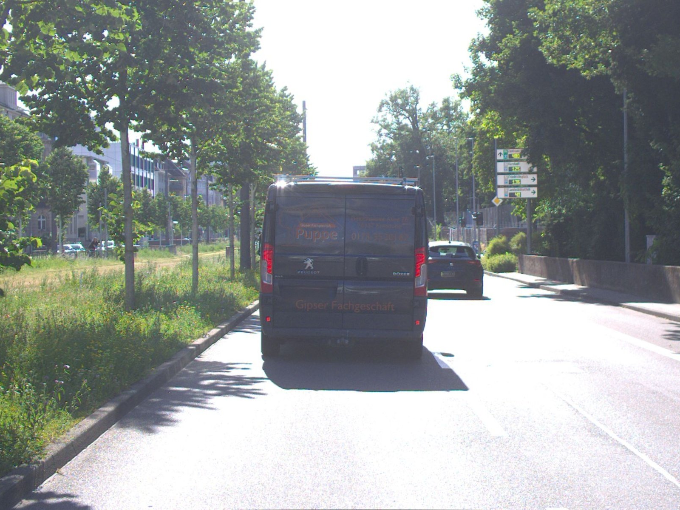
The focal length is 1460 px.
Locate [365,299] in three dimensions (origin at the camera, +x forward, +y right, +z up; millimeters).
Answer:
(16824, 294, -515)

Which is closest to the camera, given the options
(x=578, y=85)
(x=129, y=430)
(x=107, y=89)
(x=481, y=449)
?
(x=481, y=449)

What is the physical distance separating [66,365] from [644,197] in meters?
30.7

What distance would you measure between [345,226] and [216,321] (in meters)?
5.44

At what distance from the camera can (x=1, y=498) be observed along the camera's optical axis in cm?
783

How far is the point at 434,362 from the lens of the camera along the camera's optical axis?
17.5m

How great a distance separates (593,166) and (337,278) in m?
34.1

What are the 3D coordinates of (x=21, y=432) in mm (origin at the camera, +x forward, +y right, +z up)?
(9032, -1973, -1092)

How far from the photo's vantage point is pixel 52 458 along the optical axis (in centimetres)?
891

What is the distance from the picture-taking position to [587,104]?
43.4 m

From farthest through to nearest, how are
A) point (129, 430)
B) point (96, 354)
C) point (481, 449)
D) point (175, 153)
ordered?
point (175, 153), point (96, 354), point (129, 430), point (481, 449)

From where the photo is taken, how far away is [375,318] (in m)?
16.9

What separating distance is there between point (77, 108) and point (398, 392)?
389 inches

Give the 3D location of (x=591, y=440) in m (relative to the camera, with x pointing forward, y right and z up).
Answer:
(11.05, 1.91, -1.40)

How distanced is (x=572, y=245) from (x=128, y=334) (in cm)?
4269

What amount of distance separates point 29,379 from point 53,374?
0.19 m

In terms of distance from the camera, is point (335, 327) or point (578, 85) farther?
point (578, 85)

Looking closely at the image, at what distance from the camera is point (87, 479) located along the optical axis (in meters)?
9.16

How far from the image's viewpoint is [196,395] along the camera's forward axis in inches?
546

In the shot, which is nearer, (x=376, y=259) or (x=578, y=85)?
(x=376, y=259)

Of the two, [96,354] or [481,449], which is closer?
[481,449]

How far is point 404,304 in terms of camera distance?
16827 mm

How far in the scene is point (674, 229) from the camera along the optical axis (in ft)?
116
